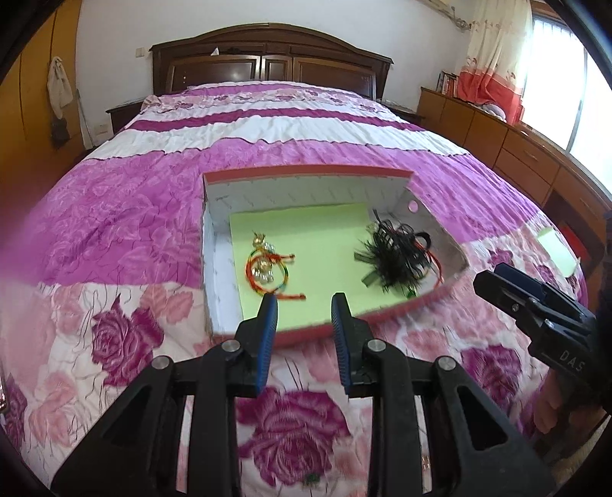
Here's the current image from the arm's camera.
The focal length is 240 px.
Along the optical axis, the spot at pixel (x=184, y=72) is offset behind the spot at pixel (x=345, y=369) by 1201 mm.
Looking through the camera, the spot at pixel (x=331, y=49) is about 1449 mm away.
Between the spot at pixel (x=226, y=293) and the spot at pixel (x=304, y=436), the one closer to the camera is the spot at pixel (x=304, y=436).
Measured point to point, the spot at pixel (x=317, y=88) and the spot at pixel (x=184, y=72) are 1039 mm apart.
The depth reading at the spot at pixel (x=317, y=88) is 1382 mm.
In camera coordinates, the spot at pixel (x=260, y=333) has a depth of 86 mm.
